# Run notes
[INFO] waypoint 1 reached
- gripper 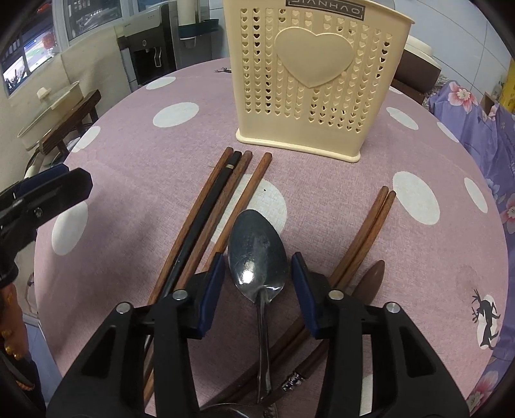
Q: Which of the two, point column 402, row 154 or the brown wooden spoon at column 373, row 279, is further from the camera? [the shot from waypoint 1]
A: point column 402, row 154
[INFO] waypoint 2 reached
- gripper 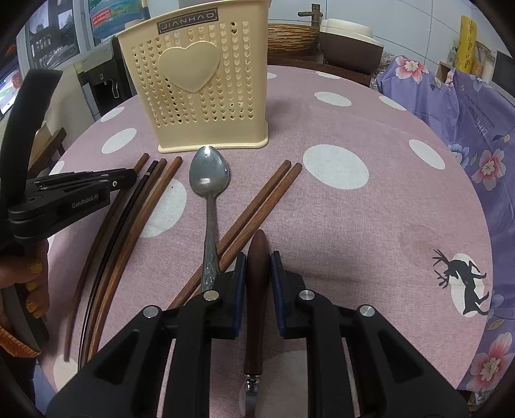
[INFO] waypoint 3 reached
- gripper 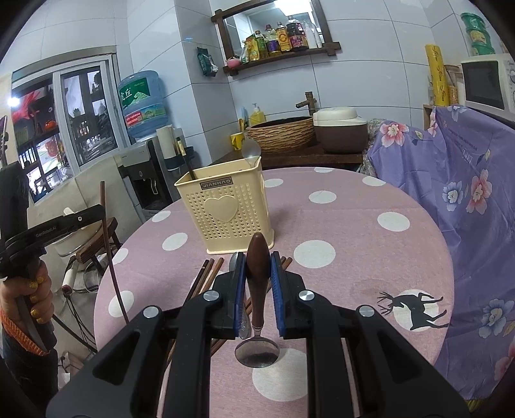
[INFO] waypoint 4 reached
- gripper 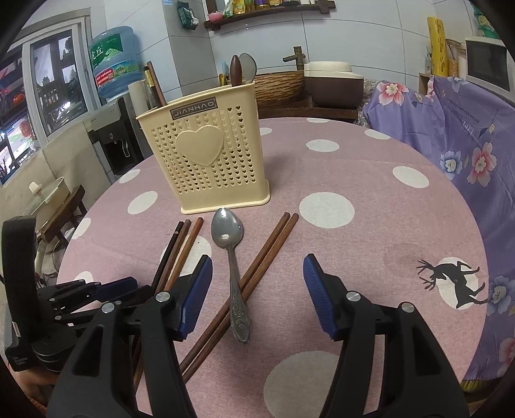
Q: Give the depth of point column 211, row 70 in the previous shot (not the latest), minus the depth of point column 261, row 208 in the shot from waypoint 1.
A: 775 millimetres
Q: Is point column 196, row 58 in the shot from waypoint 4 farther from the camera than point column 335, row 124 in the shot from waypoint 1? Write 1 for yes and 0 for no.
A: 1
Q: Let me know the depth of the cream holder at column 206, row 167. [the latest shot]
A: approx. 229 millimetres
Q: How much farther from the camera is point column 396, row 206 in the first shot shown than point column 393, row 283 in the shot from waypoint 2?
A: 40 millimetres
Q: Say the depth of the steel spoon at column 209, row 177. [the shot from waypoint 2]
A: approx. 166 millimetres
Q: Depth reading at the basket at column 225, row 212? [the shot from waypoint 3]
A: approx. 320 millimetres
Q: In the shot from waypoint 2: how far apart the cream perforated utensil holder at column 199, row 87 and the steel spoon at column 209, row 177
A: approx. 85 millimetres
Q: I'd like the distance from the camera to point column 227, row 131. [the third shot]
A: approx. 1203 millimetres
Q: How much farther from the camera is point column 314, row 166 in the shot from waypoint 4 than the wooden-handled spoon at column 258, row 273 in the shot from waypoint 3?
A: 215 millimetres
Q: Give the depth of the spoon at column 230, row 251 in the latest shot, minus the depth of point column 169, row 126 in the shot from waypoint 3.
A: -661 millimetres
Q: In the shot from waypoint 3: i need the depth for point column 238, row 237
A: approx. 347 millimetres
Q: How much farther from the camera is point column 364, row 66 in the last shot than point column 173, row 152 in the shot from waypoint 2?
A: 573 millimetres
